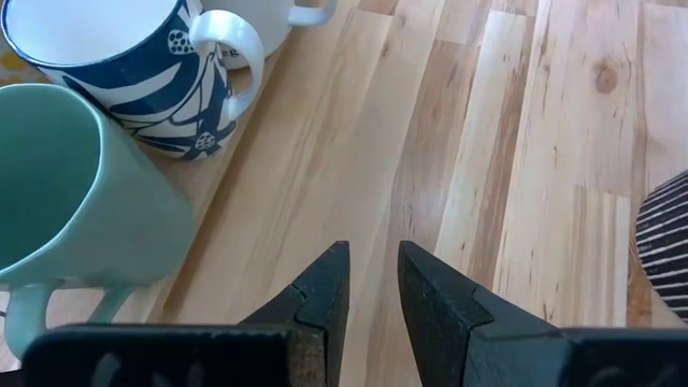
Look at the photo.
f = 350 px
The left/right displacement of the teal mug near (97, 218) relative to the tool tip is 0.110 m to the left.
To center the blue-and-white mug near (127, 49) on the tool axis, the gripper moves 0.104 m to the left and 0.064 m up.
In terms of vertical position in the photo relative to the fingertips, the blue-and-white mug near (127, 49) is further up.
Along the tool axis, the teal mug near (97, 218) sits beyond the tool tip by 0.030 m.
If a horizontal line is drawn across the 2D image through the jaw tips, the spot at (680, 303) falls below it.
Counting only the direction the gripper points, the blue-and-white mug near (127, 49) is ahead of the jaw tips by 0.063 m.
